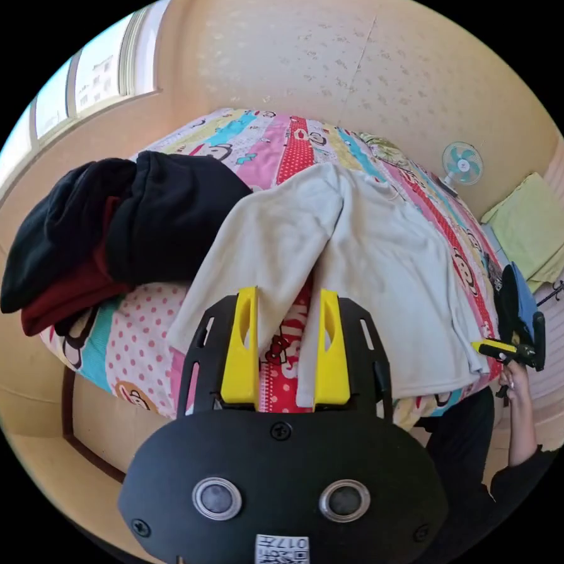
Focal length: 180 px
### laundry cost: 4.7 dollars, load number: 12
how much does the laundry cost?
the laundry costs 4.7 dollars.

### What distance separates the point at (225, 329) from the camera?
88 millimetres

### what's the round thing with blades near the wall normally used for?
blowing air to cool people

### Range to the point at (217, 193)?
245 millimetres

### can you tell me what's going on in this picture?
a black gripper with yellow fingers is held over a white long-sleeved top laid out on a colorful bed, with a pile of dark clothes to the left and a person partly visible on the right.

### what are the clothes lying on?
a bed with a colorful patterned cover

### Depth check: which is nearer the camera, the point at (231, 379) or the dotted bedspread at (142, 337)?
The point at (231, 379)

